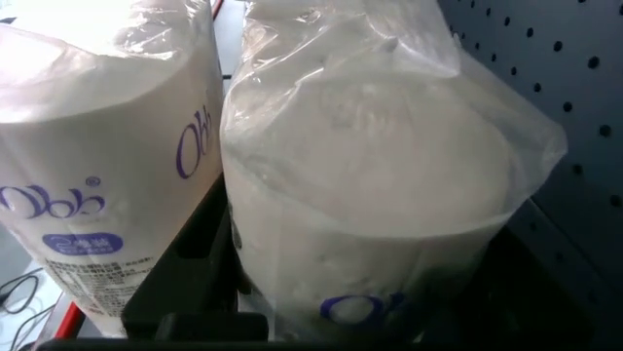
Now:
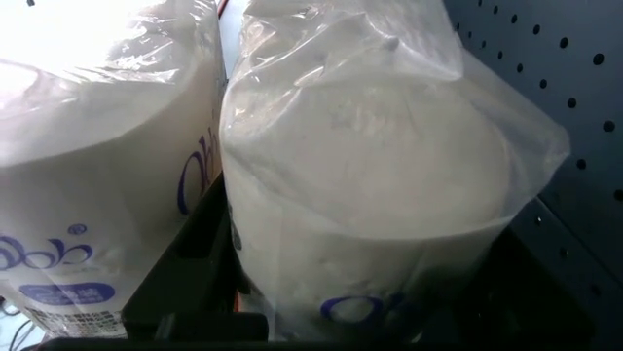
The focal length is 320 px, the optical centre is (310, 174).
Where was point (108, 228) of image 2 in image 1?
[118, 182]
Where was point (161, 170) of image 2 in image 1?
[162, 134]
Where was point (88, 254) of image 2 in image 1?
[101, 206]
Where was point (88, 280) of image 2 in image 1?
[100, 230]
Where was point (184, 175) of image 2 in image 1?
[182, 141]
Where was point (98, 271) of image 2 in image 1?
[109, 222]
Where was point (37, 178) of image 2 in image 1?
[62, 133]
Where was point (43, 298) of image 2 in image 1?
[62, 248]
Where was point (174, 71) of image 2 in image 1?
[173, 52]
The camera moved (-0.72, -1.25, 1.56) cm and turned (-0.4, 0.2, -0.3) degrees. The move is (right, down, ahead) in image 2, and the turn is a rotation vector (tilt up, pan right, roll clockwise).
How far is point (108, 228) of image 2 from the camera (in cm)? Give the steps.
In image 1: (118, 182)
Lens distortion: small
Corrected for the turn = (118, 182) rotated by (0.4, -0.2, 0.3) degrees = (116, 179)
Parallax in y = 179 - 228 = -49 px
Pixels from centre = 179 - 174 = 5 px
Depth = (focal length * move down - pixels from centre * move ahead) / parallax = (320 * (-1.25) - 5 * 1.56) / (-49) = (-400 - 7.8) / (-49) = -407.8 / (-49) = 8.3 cm
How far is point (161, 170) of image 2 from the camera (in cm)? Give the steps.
In image 1: (162, 134)
Lens distortion: small
Corrected for the turn = (162, 134) rotated by (0.4, -0.2, 0.3) degrees = (161, 131)
Parallax in y = 131 - 170 = -39 px
Pixels from centre = 131 - 174 = -43 px
Depth = (focal length * move down - pixels from centre * move ahead) / parallax = (320 * (-1.25) - (-43) * 1.56) / (-39) = (-400 - (-67.08)) / (-39) = -332.92 / (-39) = 8.5 cm
